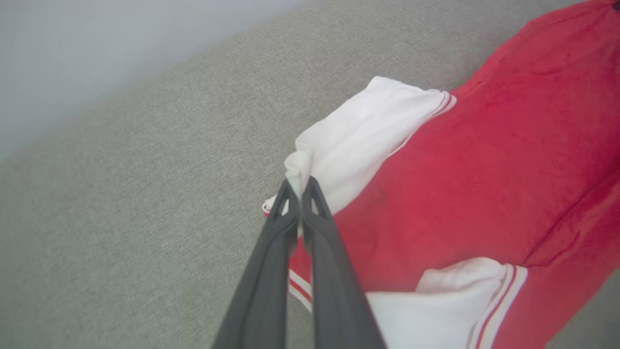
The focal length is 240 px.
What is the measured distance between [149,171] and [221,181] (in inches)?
3.09

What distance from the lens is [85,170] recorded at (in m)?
0.244

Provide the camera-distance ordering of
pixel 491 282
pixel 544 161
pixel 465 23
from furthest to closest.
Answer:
pixel 465 23, pixel 544 161, pixel 491 282

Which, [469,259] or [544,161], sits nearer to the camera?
[469,259]

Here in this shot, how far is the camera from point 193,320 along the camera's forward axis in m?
0.182

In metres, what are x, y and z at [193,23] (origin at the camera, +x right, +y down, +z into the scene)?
(-0.198, -0.243, 0.393)

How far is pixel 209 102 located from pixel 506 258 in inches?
12.64

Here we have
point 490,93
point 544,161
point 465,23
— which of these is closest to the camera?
point 544,161

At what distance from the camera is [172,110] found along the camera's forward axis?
267 millimetres

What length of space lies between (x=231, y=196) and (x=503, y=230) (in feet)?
0.782

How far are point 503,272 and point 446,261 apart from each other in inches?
1.53

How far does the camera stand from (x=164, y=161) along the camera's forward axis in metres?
0.238

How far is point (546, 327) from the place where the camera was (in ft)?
0.537

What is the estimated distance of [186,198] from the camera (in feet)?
0.721

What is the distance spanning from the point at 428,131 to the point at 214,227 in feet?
0.718

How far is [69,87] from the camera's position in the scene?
0.365m

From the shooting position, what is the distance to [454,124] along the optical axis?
23.5 cm

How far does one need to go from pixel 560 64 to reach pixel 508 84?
0.229 feet

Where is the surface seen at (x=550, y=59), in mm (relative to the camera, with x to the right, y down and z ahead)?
(270, -120, 250)

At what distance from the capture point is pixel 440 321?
16.3 centimetres

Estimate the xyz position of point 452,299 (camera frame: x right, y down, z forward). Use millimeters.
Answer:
(102, 95, 165)

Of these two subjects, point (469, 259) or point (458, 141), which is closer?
point (469, 259)

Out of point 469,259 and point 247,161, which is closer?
point 469,259
